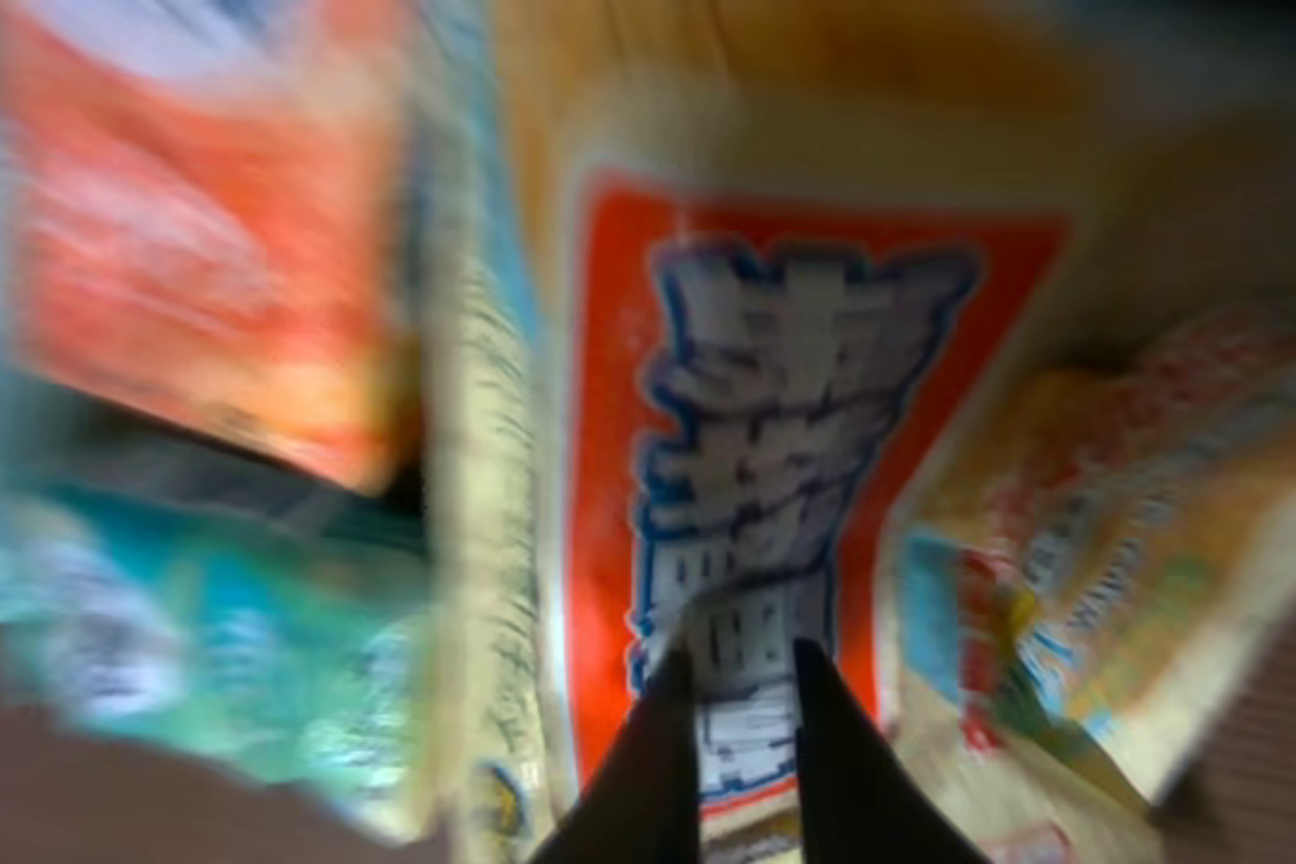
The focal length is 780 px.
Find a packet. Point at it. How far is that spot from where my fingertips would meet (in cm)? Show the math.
Where the fingertips would meet: at (718, 714), depth: about 9.5 cm
Packet: at (207, 116), depth: about 8.5 cm
Forward = object depth - fingertip depth = 8.5 - 9.5 = -1.0 cm
Right of the fingertips: about -5.7 cm
Down from the fingertips: about -6.9 cm
Distance = sqrt(forward^2 + right^2 + down^2) = sqrt((-1.0)^2 + (-5.7)^2 + (-6.9)^2) = 9.0 cm
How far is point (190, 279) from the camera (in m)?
0.095
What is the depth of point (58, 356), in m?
0.102
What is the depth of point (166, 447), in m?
0.135
